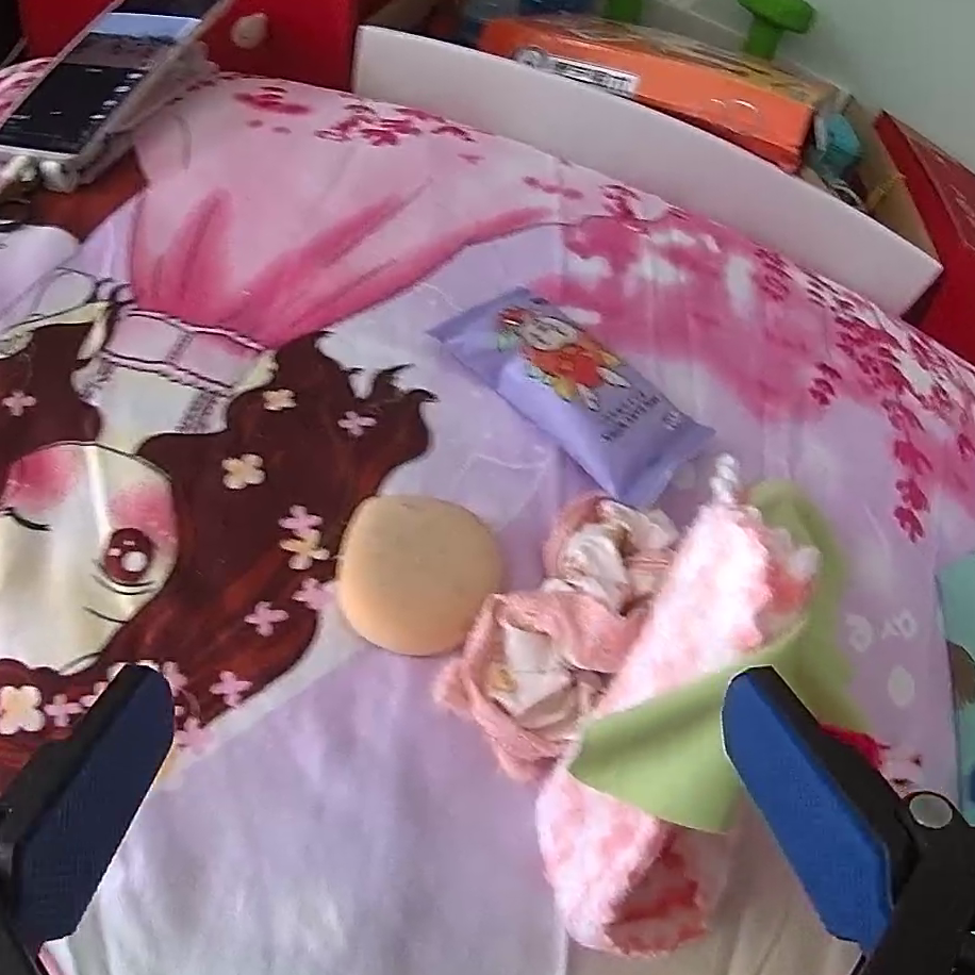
Is the crumpled pink fuzzy cloth at (x=555, y=659) to the left or right of the phone in the image?
right
to bring the green cloth at (x=661, y=765) to the phone, closer to camera or farther from camera?
farther
Assuming the phone stays put, should the orange round sponge be carried down or up in the picture to reach it?
up
To put the orange round sponge where the phone is, should it go right or left in the photo?
left
Which way, left or right, should the phone be dragged across the image to reach the purple tissue pack?
right
To place the phone at the green cloth at (x=661, y=765), which direction across the image would it travel, left or right?
right
In the wrist camera image, does the pink-white fluffy cloth at (x=687, y=617) need to be moved right or left to be at the orange round sponge?
left
The crumpled pink fuzzy cloth at (x=555, y=659) remains still. In the picture, must the phone travel down or up to get to it?
down
